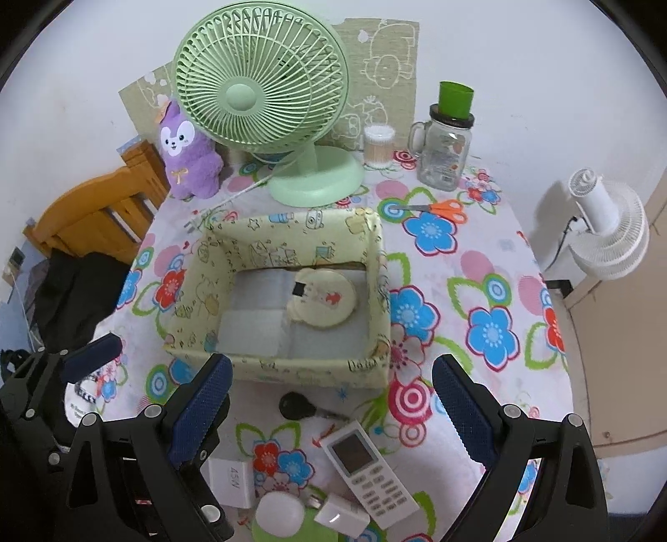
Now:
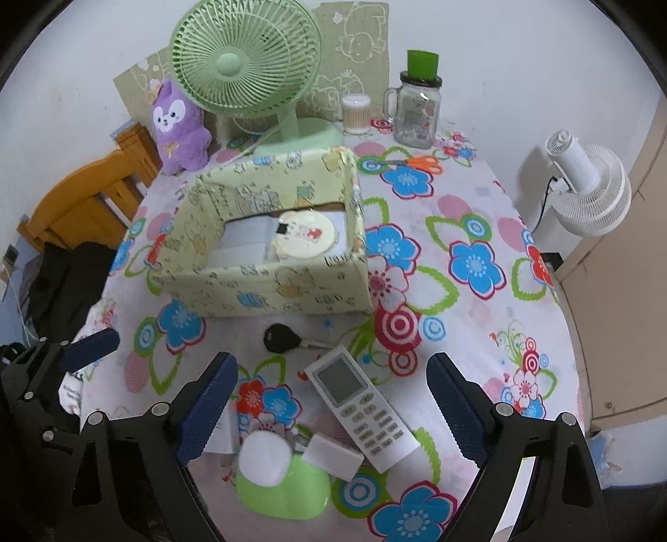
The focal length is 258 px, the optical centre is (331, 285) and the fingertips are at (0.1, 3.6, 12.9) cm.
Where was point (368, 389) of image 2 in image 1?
[378, 462]
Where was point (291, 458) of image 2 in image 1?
[304, 514]
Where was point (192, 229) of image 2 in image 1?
[204, 290]
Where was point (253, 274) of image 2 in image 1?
[273, 370]
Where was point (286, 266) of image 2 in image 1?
[307, 367]
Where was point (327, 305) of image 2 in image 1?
[344, 386]
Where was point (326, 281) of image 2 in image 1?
[346, 377]
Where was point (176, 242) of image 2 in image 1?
[188, 310]
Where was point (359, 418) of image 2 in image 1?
[368, 486]
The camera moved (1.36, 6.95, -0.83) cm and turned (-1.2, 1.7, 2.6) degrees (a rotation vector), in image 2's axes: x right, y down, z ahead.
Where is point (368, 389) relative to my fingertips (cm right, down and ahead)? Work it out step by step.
In image 1: (378, 462)
Lens distortion: too large to triangulate
Estimated depth ≈ 21.1 cm
Right of the camera ≈ 3.2 cm
Down from the camera ≈ 9.1 cm
Offset = (right, down, depth) - fingertips = (3.2, 9.1, 21.1) - (0.1, 3.6, 12.9) = (3.1, 5.5, 8.2) cm
Would the fingertips close on that exact spot? no
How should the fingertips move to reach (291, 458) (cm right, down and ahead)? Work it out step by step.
In image 1: (304, 514)
Lens distortion: too large to triangulate
Estimated depth ≈ 18.3 cm
Right of the camera ≈ -3.4 cm
Down from the camera ≈ 14.9 cm
Offset = (right, down, depth) - fingertips = (-3.4, 14.9, 18.3) - (0.1, 3.6, 12.9) = (-3.5, 11.3, 5.4) cm
Would the fingertips close on that exact spot? no
